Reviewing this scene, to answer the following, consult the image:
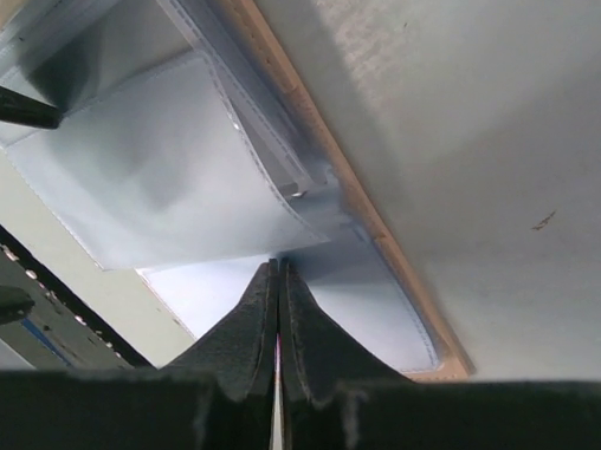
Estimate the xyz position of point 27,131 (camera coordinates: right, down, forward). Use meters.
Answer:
(-0.074, -0.025, 0.135)

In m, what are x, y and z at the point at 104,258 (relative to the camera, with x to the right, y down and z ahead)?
(-0.066, 0.011, 0.171)

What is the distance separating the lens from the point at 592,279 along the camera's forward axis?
0.113m

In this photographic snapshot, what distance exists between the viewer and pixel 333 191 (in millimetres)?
120

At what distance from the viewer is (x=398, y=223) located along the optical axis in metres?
0.126

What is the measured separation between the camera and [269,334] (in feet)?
0.304

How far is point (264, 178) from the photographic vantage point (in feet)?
0.383

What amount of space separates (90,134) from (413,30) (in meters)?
0.082

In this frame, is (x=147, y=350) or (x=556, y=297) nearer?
(x=556, y=297)

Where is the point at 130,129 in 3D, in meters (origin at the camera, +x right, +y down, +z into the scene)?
(-0.041, -0.023, 0.120)

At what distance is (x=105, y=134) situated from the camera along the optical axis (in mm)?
124

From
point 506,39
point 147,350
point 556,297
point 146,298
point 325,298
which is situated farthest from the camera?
point 147,350

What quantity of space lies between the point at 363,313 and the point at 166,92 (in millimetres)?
80

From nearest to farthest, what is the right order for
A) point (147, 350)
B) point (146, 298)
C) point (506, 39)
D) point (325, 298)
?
point (506, 39) < point (325, 298) < point (146, 298) < point (147, 350)

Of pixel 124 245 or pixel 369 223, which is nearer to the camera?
pixel 369 223

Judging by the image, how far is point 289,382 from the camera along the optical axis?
7.1cm

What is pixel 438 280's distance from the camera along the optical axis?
134mm

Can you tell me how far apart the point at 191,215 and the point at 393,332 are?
0.216 ft

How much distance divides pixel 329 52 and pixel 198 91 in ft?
0.092

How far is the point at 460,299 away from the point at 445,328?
1.4cm

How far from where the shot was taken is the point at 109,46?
0.104 meters

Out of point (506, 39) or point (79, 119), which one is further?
point (79, 119)

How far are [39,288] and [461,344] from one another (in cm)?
20.7
